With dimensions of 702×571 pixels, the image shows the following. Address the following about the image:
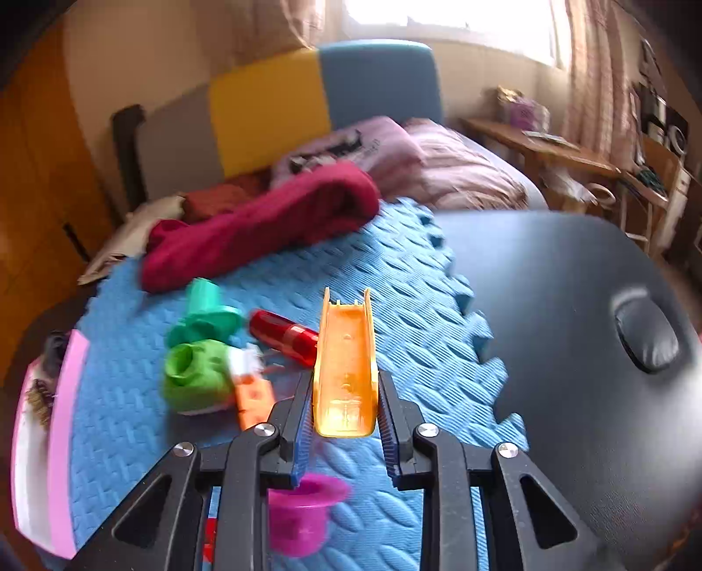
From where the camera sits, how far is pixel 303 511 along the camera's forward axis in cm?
10.0

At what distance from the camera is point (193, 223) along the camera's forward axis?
0.477 metres

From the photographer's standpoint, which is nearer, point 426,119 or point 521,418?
point 521,418

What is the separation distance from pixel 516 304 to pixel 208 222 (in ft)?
1.358

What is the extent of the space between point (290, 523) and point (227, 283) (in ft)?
0.800

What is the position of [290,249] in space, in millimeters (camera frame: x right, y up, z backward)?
(-63, 66, -301)

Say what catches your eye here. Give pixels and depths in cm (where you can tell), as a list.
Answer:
- magenta cup [303, 509]
- small orange block [252, 400]: 15.7 cm
- black padded table [570, 307]: 20.8 cm
- red cylinder [285, 336]: 18.5 cm
- blue foam mat [395, 281]: 24.4 cm
- dark red cloth [263, 224]: 26.2 cm

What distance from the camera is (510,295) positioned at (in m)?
0.229

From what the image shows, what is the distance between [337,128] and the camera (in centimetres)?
69.8

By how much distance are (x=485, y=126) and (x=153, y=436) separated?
1155 mm

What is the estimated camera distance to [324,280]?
0.257 meters

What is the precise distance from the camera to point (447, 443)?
0.071 metres

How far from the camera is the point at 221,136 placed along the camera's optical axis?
0.692 metres

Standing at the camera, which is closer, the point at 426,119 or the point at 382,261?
the point at 382,261

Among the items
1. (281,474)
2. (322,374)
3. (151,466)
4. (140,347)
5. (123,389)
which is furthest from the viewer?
(140,347)

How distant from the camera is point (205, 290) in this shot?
21.9 cm

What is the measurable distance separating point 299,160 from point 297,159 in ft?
0.064

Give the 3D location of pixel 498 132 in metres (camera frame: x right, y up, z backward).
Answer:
(0.511, 0.579, -0.654)
